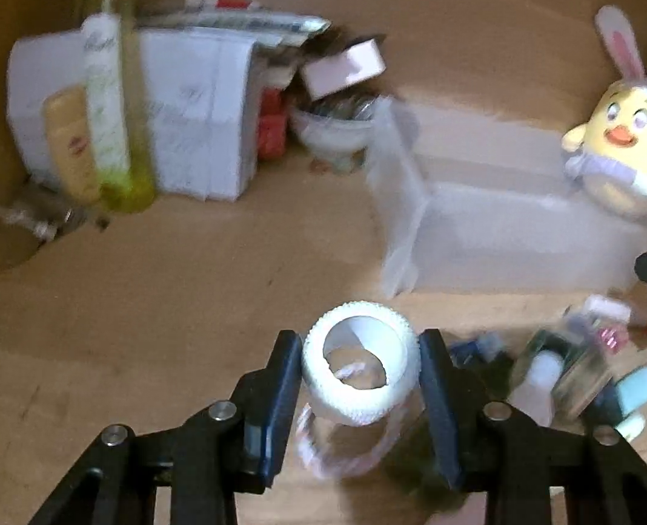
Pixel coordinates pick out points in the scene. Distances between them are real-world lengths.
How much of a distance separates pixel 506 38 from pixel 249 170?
0.338m

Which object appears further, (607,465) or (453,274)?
(453,274)

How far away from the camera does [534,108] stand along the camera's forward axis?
406mm

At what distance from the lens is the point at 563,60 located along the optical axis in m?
0.354

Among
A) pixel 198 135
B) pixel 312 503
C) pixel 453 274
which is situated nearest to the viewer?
pixel 312 503

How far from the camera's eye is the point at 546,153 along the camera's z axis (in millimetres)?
332

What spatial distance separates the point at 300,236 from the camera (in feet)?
0.914

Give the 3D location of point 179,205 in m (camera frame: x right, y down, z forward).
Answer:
(-0.121, -0.046, 0.292)

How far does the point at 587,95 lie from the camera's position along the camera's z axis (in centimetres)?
38.3

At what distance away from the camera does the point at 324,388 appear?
10.4cm

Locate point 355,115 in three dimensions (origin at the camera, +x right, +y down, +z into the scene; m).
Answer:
(0.028, -0.135, 0.322)

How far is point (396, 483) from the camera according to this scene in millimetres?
152

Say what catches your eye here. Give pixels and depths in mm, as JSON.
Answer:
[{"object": "white tape roll", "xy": [359, 371], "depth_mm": 199}, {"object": "tall green bottle", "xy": [109, 97], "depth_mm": 212}]

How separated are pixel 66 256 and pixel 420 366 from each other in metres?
0.260

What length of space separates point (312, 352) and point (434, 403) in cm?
4.0

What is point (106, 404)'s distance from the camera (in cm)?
16.3

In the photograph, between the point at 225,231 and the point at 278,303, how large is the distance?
8.0 cm

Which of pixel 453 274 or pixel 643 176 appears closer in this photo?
pixel 453 274
